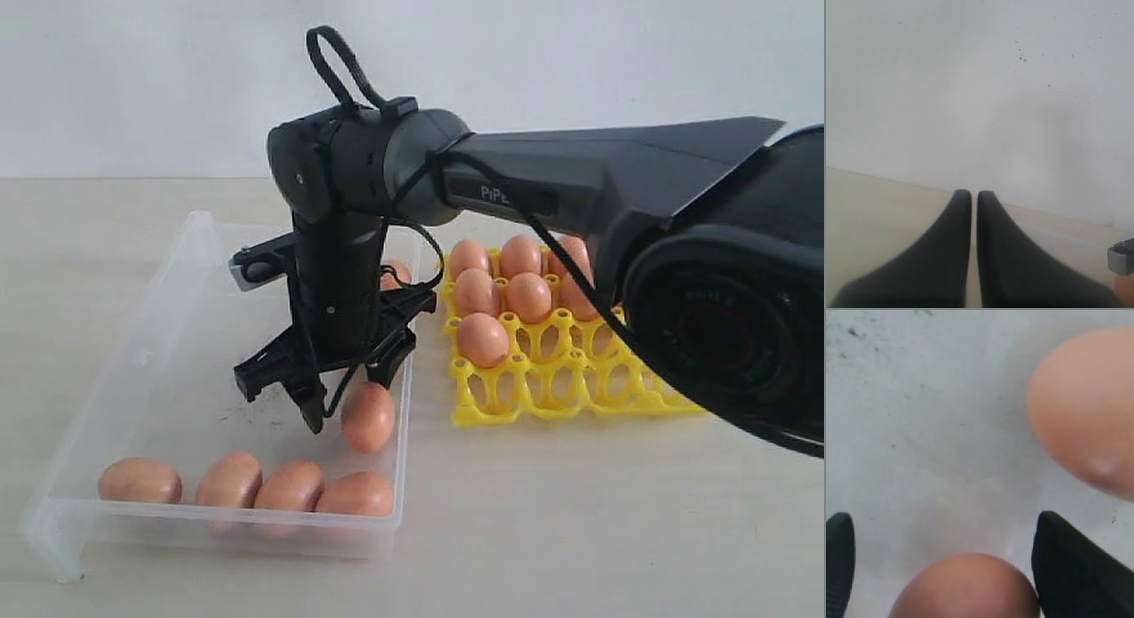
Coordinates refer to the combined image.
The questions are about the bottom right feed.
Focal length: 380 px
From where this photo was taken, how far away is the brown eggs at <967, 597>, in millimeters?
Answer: Approx. 101 millimeters.
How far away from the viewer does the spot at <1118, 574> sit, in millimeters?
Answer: Approx. 89 millimeters.
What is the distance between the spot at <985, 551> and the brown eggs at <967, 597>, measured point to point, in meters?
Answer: Approx. 0.041 meters.
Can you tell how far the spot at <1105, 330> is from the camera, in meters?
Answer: Approx. 0.104 meters.
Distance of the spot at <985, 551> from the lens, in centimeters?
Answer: Approx. 14.2 centimeters.
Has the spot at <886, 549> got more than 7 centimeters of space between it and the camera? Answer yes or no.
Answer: Yes.
